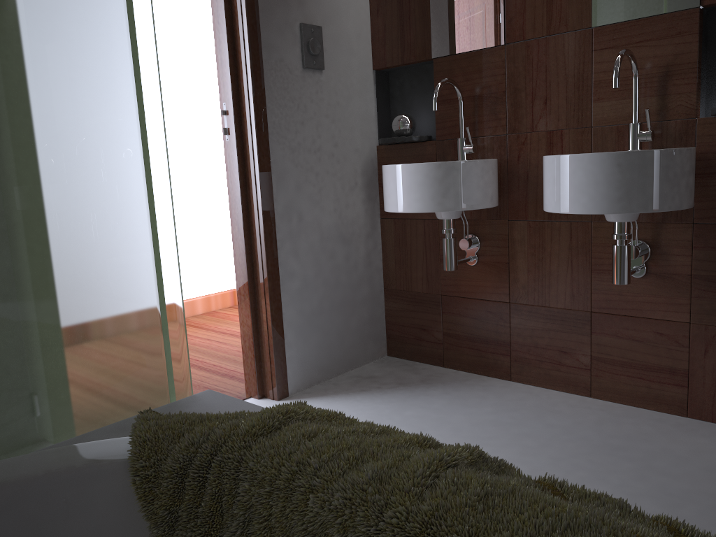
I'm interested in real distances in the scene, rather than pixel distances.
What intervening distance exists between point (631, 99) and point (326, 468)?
172 cm

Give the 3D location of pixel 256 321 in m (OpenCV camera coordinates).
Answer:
(-0.39, 0.20, 2.37)

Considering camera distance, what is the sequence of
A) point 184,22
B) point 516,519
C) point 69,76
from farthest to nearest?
point 184,22 → point 69,76 → point 516,519

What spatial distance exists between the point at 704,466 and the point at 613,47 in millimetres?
1295

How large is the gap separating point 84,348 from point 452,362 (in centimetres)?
181

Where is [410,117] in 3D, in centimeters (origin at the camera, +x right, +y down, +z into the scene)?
(22, -62, 254)

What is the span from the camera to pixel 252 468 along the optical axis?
0.79 meters

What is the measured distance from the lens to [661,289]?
2010 mm

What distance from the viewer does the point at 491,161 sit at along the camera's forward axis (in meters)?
2.13

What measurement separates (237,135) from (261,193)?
0.74 ft

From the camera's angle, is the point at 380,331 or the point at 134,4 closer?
the point at 134,4

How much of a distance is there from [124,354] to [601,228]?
1.62 meters

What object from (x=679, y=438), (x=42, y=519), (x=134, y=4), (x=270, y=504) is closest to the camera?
(x=270, y=504)

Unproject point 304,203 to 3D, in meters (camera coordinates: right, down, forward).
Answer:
(-0.21, -0.25, 2.41)

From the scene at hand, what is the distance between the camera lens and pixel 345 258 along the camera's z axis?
8.55 feet

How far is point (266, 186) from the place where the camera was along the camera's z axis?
227 centimetres

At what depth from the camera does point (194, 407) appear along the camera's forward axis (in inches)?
44.3

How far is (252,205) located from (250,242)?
14cm

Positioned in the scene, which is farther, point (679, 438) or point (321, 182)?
point (321, 182)

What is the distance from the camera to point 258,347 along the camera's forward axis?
238 cm

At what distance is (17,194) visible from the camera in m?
0.95

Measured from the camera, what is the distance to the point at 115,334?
1.08 m

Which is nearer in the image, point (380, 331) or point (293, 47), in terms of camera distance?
point (293, 47)
